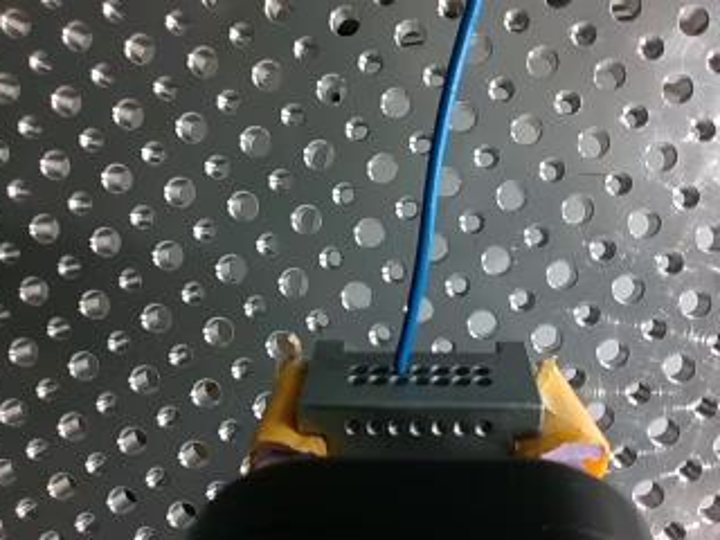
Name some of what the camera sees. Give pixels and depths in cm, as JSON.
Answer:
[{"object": "grey rectangular connector", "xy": [424, 388], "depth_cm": 11.8}, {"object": "perforated metal table", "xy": [100, 226], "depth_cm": 21.9}]

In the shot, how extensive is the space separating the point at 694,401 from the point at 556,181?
79mm

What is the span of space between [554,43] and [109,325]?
16.2 centimetres

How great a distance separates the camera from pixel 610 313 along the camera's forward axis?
0.201 meters

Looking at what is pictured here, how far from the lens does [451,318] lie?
0.207 meters

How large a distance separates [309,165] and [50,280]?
0.089 meters

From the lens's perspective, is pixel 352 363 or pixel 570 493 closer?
pixel 570 493

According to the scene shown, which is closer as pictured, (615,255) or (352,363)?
(352,363)

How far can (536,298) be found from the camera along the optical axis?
0.203 m

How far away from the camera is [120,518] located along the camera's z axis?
0.730 feet

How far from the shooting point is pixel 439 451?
0.117 metres

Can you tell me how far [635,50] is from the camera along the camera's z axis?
0.197 m

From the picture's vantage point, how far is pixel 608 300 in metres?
0.200

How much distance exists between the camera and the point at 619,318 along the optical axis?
0.200m

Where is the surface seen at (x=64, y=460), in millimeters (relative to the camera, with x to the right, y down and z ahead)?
(-94, 61, 224)

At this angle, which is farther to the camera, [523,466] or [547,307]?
[547,307]

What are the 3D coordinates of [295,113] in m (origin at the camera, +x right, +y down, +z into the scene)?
(-0.020, -0.048, 0.214)

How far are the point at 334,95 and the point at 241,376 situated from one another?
0.303 feet
